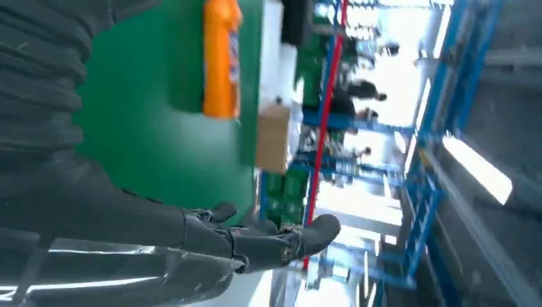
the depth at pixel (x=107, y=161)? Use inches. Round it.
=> around 16in
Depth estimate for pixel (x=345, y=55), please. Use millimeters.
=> around 4058mm
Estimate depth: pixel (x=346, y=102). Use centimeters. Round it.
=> around 329cm
